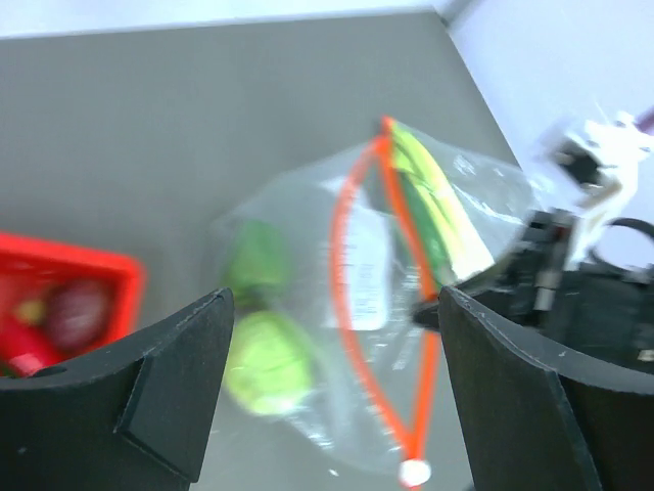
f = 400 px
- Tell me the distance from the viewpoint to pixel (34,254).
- approximately 31.5 cm
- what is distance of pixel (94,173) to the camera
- approximately 42.7 cm
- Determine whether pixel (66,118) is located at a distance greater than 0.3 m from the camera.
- yes
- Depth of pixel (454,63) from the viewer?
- approximately 74.1 cm
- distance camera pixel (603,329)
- approximately 21.2 cm
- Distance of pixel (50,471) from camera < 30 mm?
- no
